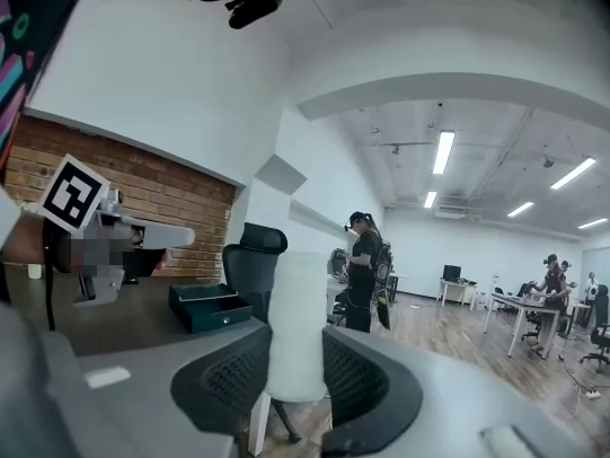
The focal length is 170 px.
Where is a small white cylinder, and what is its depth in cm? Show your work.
Location: (297, 313)
Endpoints: (271, 326), (323, 327)
Span in the image = √((323 − 271)² + (327 − 326)²) = 52 px
Real span ≈ 3.4 cm
Depth = focal length × real span ÷ span in the image = 170 × 3.4 ÷ 52 = 11.1 cm
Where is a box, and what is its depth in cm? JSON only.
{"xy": [203, 309], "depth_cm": 58.2}
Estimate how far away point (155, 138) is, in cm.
59.2
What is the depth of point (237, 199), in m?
1.143
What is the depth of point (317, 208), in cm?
183.1
